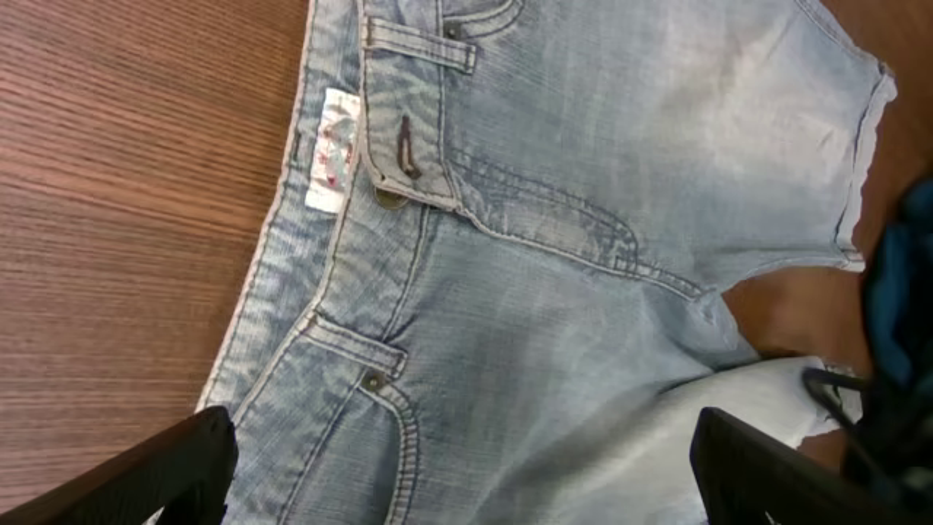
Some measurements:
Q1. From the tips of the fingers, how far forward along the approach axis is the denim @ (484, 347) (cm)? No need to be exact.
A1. 14 cm

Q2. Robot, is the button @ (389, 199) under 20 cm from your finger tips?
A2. Yes

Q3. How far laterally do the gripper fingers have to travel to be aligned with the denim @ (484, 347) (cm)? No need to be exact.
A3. Right by 1 cm

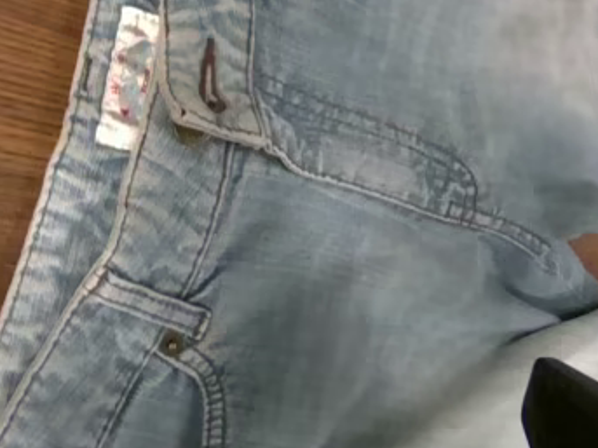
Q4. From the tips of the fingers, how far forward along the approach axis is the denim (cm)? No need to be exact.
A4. 23 cm

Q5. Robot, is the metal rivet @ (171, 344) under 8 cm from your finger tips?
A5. No

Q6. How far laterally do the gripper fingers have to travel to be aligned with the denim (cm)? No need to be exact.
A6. Right by 11 cm

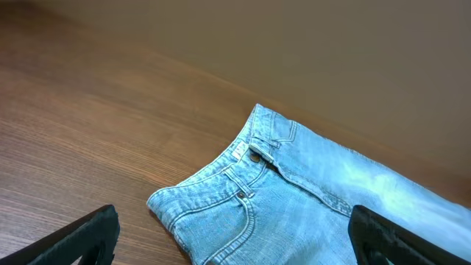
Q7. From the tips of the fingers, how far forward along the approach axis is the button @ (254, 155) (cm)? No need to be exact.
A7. 24 cm

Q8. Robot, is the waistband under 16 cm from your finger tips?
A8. No

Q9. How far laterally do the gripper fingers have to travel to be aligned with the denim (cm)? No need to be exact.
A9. Right by 2 cm

